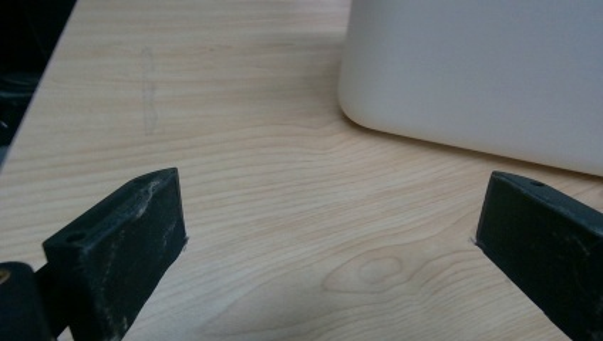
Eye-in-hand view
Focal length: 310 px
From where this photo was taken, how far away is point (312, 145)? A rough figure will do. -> About 22 cm from the camera.
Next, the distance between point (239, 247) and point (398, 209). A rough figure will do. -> ~10 cm
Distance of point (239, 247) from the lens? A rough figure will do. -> Maybe 16 cm.
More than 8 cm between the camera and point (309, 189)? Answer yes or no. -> yes
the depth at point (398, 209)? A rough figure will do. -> Roughly 19 cm from the viewpoint.
